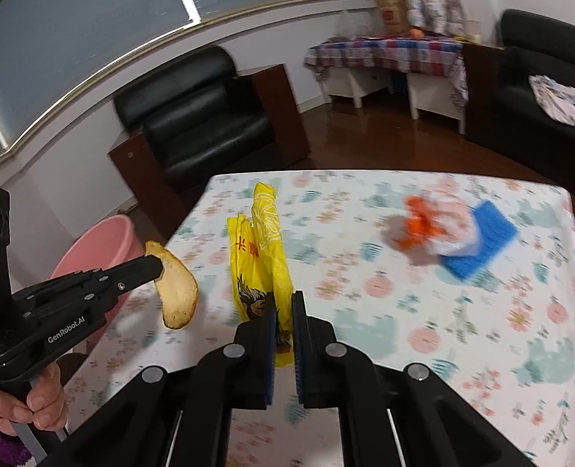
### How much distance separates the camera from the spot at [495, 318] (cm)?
14.9

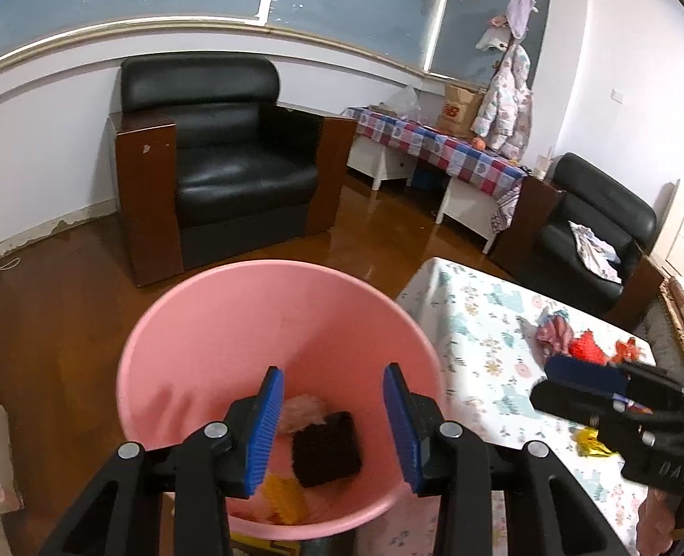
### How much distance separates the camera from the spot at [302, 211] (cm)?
120.9

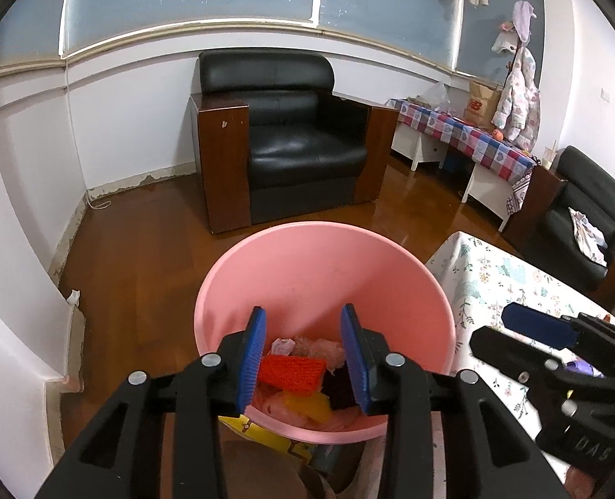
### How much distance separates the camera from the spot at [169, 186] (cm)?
135.8

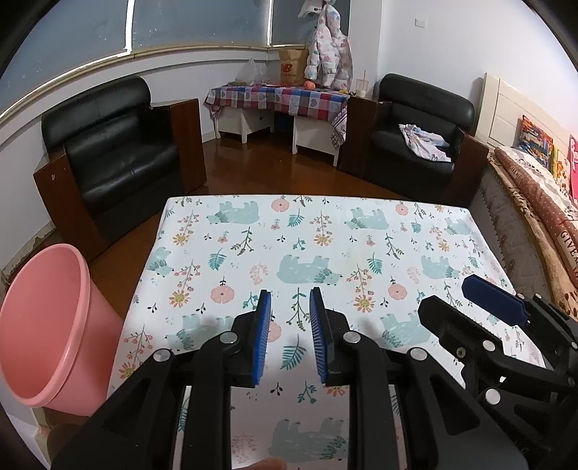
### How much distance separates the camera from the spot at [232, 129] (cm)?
183.0

